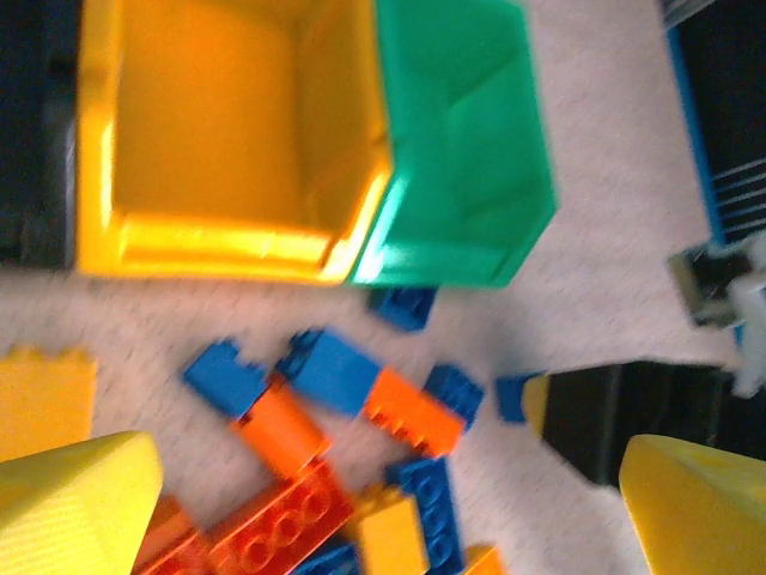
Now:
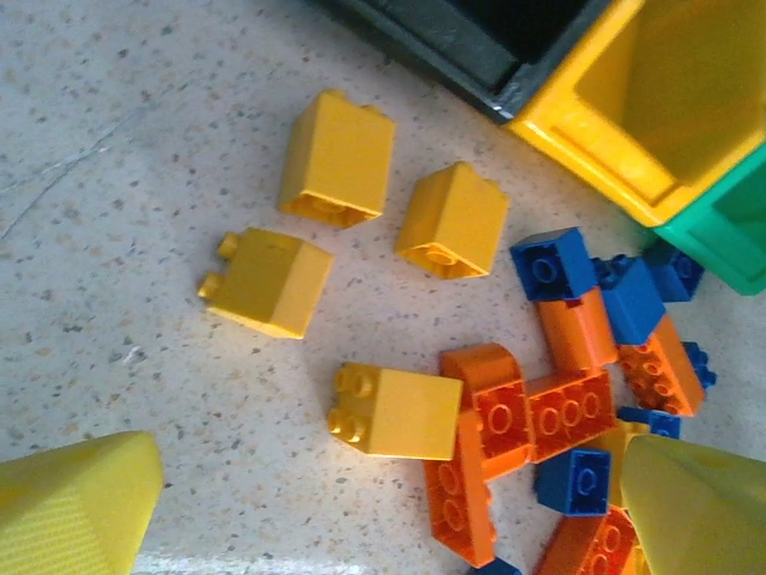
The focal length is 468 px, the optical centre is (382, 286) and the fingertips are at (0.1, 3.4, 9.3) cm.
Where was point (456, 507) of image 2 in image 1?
out of view
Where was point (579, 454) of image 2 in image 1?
[308, 569]
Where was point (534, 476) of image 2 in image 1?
out of view
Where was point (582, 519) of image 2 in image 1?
out of view
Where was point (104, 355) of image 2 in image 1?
out of view
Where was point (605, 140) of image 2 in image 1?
[199, 238]
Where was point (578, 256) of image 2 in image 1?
[226, 371]
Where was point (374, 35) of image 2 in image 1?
out of view
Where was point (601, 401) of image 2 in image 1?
[329, 494]
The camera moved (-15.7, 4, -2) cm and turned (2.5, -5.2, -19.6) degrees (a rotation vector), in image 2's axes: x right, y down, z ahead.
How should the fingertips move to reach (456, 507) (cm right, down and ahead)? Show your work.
In image 1: out of view, so can't triangulate
Depth by eye ≈ 19.7 cm
Right of the camera = (x − centre x) × depth / focal length = (456 − 382) × 19.7 / 468 = 3.1 cm
Down from the camera = (y − centre y) × depth / focal length = (507 − 286) × 19.7 / 468 = 9.3 cm
Offset = (right, down, depth) − fingertips = (3.1, 9.3, 19.7) − (0.1, 3.4, 9.3) = (3.0, 5.9, 10.4) cm
Would the fingertips close on that exact spot? no
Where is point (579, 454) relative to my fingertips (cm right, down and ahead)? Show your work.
In image 1: (308, 569)
Lens distortion: small
Corrected for the turn = (308, 569) rotated by (-2.5, 5.2, 19.6) degrees = (255, 557)
Parallax in x = 255 − 579 = -324 px
Pixels from centre = 255 − 382 = -127 px
Depth = (focal length × move right − pixels from centre × move ahead) / parallax = (468 × (-15.7) − (-127) × (-2)) / (-324) = (-7347.6 − 254) / (-324) = -7601.6 / (-324) = 23.5 cm
Right of the camera = (x − centre x) × depth / focal length = (579 − 382) × 23.5 / 468 = 9.9 cm
Down from the camera = (y − centre y) × depth / focal length = (454 − 286) × 23.5 / 468 = 8.4 cm
Offset = (right, down, depth) − fingertips = (9.9, 8.4, 23.5) − (0.1, 3.4, 9.3) = (9.8, 5.0, 14.2) cm
Would the fingertips close on that exact spot? no
